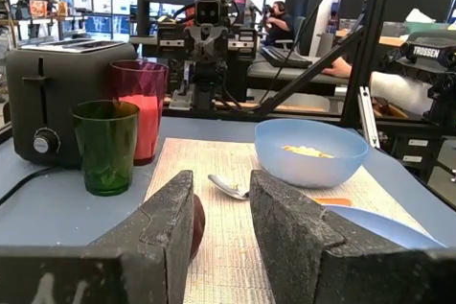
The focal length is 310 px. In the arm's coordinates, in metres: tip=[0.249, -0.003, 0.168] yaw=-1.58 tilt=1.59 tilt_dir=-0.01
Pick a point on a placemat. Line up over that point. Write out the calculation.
Placemat: pixel (227, 278)
Going straight down, the gripper lands: below the picture
Offset right in the picture ~ 0.029 m
Offset up in the picture ~ 0.139 m
Picture right, in the arm's axes = (cos(yaw), sin(yaw)) = (cos(-1.58), sin(-1.58)) = (-0.009, -1.000)
Picture up, in the arm's axes = (-sin(yaw), cos(yaw)) = (1.000, -0.009)
Move = offset right * picture right + offset up * picture up = 0.029 * (-0.009, -1.000) + 0.139 * (1.000, -0.009) = (0.139, -0.030) m
Target = tip + move = (0.249, -0.003) + (0.139, -0.030) = (0.388, -0.033) m
Distance to move = sqrt(0.139**2 + (-0.030)**2) = 0.142 m
Lined up before moving (within 0.02 m)? 0.142 >= 0.02, so no
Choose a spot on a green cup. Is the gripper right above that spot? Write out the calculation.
Green cup: pixel (108, 147)
Going straight down, the gripper lands: below the picture
Offset right in the picture ~ -0.113 m
Offset up in the picture ~ 0.261 m
Picture right, in the arm's axes = (cos(yaw), sin(yaw)) = (cos(-1.58), sin(-1.58)) = (-0.009, -1.000)
Picture up, in the arm's axes = (-sin(yaw), cos(yaw)) = (1.000, -0.009)
Move = offset right * picture right + offset up * picture up = -0.113 * (-0.009, -1.000) + 0.261 * (1.000, -0.009) = (0.262, 0.111) m
Target = tip + move = (0.249, -0.003) + (0.262, 0.111) = (0.511, 0.108) m
Distance to move = sqrt(0.262**2 + 0.111**2) = 0.285 m
Lined up (within 0.02 m)? 0.285 >= 0.02, so no
